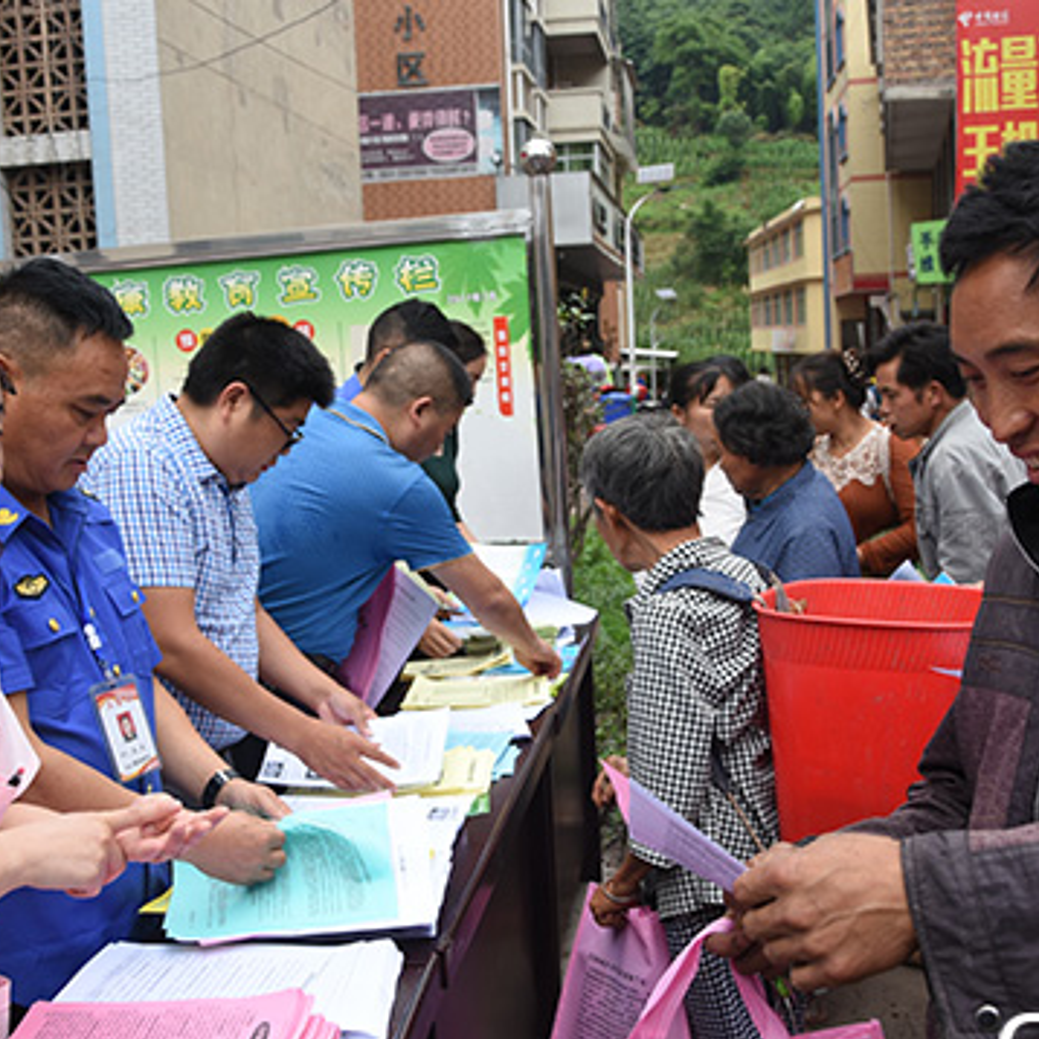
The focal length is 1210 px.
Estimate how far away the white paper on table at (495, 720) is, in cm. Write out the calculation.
Opposite edges: (449, 715), (530, 719)
True size: about 18.0 cm
Size in the image = sqrt((530 - 449)^2 + (719 - 715)^2) = 81 px
Distance from the camera = focal length * true size / size in the image = 1210 * 18.0 / 81 = 268.9 cm
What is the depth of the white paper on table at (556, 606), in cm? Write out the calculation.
Opposite edges: (526, 604), (591, 623)
True size: about 21.4 cm
Size in the image = sqrt((591 - 526)^2 + (623 - 604)^2) = 68 px
Distance from the camera = focal length * true size / size in the image = 1210 * 21.4 / 68 = 380.8 cm
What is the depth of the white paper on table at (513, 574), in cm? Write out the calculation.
Opposite edges: (471, 546), (546, 546)
True size: about 23.5 cm
Size in the image = 546 - 471 = 75 px
Distance from the camera = focal length * true size / size in the image = 1210 * 23.5 / 75 = 379.1 cm
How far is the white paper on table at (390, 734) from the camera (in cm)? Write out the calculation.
Opposite edges: (262, 760), (446, 747)
True size: about 35.7 cm
Size in the image = sqrt((446 - 262)^2 + (760 - 747)^2) = 184 px
Distance from the camera = focal length * true size / size in the image = 1210 * 35.7 / 184 = 234.8 cm
